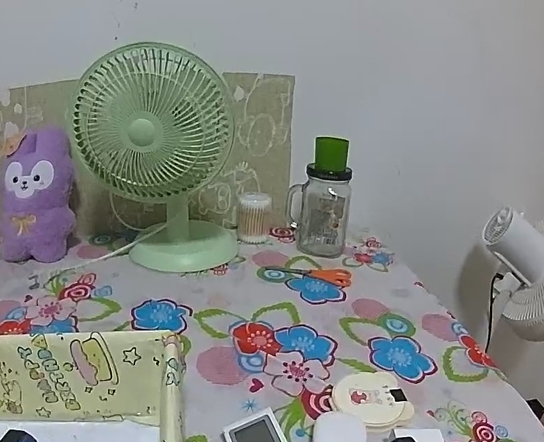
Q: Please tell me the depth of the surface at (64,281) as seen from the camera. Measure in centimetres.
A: About 55.6 cm.
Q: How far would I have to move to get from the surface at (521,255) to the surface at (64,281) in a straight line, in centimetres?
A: About 81.2 cm.
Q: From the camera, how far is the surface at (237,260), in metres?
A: About 0.645 m.
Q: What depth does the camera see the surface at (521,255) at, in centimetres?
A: About 73.9 cm.
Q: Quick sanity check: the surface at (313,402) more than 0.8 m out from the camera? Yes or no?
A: No.
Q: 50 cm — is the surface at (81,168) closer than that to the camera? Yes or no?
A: No.
